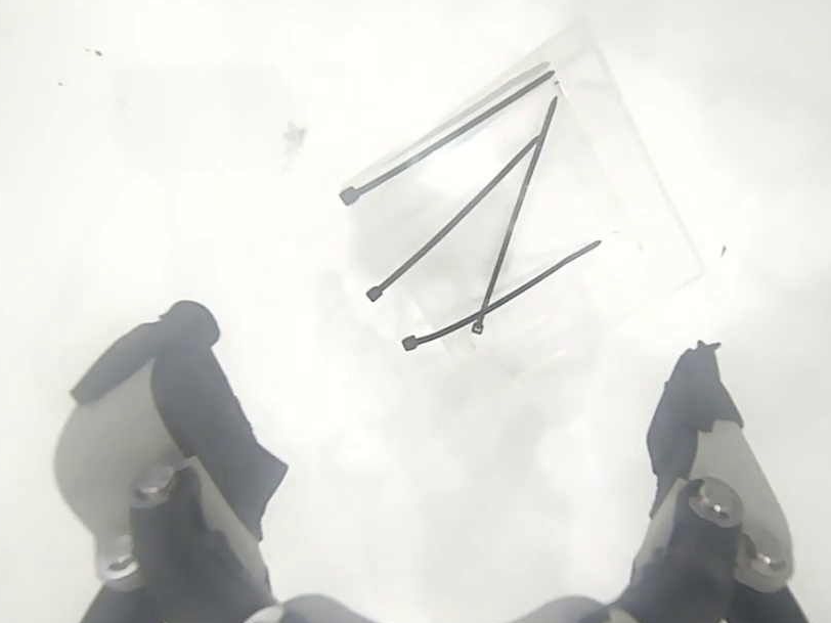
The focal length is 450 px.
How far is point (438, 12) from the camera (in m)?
0.18
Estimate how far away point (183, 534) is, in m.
0.07
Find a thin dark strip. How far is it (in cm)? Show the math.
Position in the image: (374, 293)
Edges: (368, 298), (536, 143)
Apparent size = √((536 - 368)² + (298 - 143)²) = 229 px
Physical size ≈ 9.8 cm
Depth = focal length × physical size / apparent size = 450 × 9.8 / 229 = 19.3 cm
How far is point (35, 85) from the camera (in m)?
0.19
